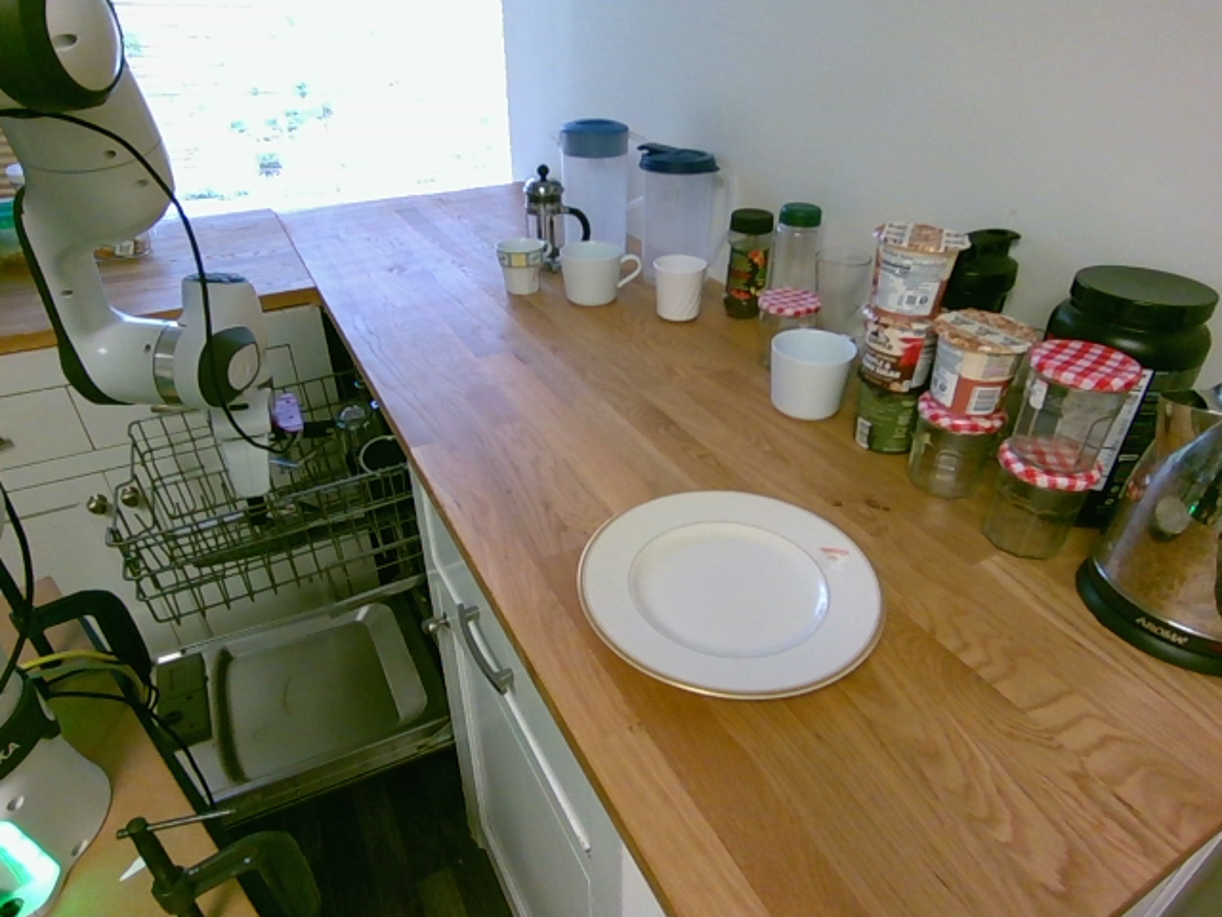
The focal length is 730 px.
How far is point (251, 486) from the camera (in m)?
0.903
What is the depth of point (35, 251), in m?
0.679
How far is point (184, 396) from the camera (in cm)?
79.6
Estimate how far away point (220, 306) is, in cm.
83.0
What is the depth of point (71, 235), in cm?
65.2
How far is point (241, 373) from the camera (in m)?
0.828
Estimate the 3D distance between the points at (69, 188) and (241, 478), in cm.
38.0
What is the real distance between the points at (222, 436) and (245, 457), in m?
0.035
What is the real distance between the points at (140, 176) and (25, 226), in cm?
13.5
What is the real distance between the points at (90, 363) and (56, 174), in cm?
23.6
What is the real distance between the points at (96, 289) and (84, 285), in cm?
2.4
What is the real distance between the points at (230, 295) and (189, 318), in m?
0.056
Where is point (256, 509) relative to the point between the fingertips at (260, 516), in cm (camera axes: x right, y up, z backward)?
0.5, 1.2, 2.1
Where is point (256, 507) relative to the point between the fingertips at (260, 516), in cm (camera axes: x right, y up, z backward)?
0.6, 1.5, 2.3
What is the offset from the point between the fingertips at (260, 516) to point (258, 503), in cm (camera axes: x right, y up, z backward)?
1.0, 2.0, 2.6
